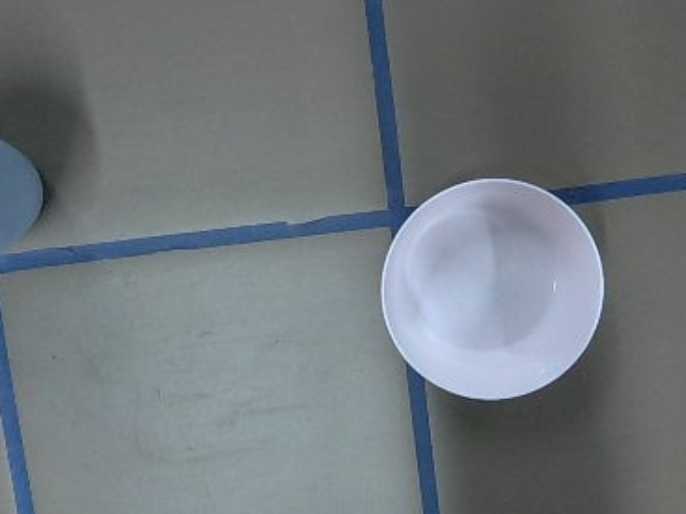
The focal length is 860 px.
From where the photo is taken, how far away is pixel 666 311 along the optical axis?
496mm

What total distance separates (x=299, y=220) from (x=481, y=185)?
0.109 m

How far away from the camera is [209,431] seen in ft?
1.697

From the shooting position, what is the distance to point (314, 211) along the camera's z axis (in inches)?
19.64

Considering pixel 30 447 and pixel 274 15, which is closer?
pixel 274 15

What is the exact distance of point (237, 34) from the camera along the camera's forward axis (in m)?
0.489

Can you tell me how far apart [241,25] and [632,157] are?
0.234m

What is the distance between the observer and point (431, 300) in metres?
0.500

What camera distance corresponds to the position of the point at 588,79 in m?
0.483

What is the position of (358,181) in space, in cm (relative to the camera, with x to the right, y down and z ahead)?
(0.9, -4.3, 49.6)

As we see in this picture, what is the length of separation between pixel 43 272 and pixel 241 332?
4.65 inches

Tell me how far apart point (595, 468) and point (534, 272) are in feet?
0.413

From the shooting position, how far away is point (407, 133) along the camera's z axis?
49.1cm

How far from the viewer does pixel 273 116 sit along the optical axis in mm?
493

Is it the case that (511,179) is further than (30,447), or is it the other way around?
(30,447)

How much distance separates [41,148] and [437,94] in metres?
0.226

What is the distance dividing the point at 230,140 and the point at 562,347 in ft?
0.720

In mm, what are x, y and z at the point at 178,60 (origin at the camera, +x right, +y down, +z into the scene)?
(-92, -110, 492)

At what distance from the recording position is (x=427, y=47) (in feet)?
1.591

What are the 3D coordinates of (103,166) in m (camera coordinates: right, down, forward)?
(-0.136, -0.051, 0.502)
